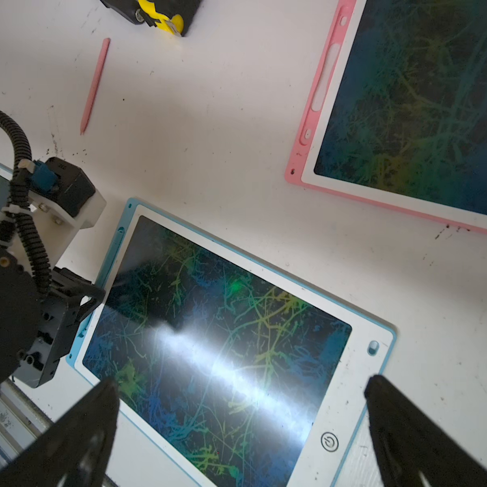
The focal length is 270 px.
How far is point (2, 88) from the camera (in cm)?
41.0
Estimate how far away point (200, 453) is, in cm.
24.2
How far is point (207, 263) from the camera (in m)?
0.261
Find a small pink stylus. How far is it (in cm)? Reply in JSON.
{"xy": [106, 43], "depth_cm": 34.5}
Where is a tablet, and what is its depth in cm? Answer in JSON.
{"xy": [242, 360], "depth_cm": 24.0}
